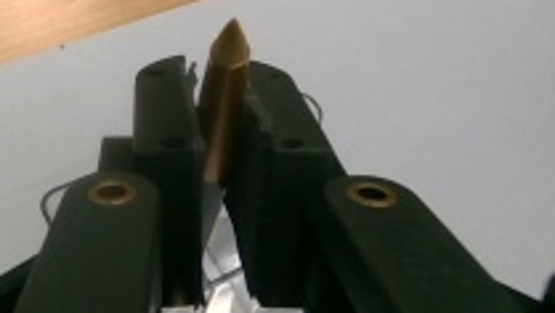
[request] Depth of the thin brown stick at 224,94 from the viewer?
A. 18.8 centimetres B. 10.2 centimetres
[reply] B
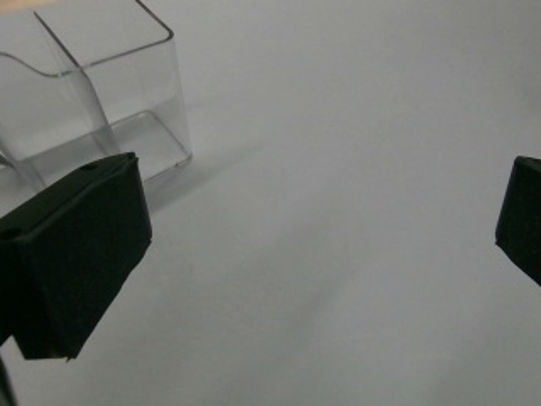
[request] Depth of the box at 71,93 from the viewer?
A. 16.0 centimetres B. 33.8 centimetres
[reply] A
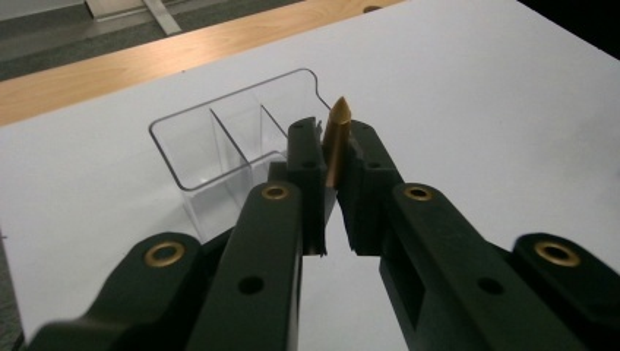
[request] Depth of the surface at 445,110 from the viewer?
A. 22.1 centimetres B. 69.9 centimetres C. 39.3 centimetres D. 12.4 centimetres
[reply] C
